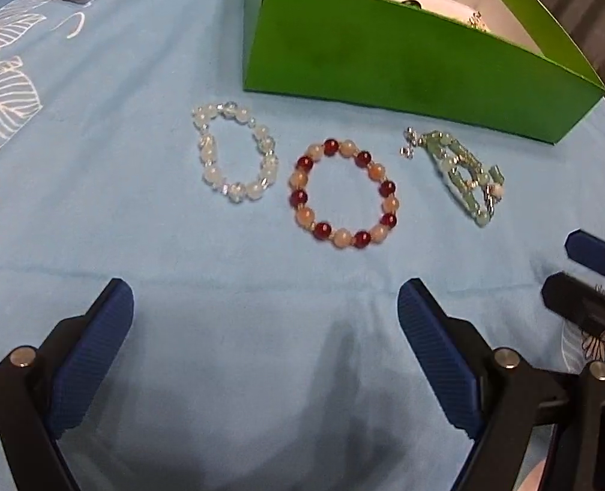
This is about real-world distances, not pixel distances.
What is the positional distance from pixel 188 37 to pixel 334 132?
110 mm

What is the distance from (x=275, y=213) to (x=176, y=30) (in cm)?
13.8

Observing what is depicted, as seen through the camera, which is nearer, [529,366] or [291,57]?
[529,366]

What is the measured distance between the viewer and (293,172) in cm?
17.6

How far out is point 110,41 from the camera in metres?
0.175

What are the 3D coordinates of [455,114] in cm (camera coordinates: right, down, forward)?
(10.5, -8.3, 22.1)

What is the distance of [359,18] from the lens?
14.8 centimetres

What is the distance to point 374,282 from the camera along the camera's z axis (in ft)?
0.543

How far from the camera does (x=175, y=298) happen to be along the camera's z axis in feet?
0.454

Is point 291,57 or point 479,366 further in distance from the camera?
point 291,57

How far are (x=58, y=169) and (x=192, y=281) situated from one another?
0.272ft

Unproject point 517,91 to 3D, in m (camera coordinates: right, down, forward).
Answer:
(0.148, -0.095, 0.201)

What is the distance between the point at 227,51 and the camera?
19.7 cm

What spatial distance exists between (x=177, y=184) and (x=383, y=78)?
125 mm

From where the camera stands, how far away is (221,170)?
6.50 inches

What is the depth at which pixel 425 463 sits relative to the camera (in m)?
0.138

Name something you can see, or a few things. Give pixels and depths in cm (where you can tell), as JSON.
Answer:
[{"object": "green bead bracelet", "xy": [462, 173]}, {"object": "clear bead bracelet", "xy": [234, 152]}, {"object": "green box", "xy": [408, 65], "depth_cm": 17.8}]

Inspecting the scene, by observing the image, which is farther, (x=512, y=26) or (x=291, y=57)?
(x=512, y=26)
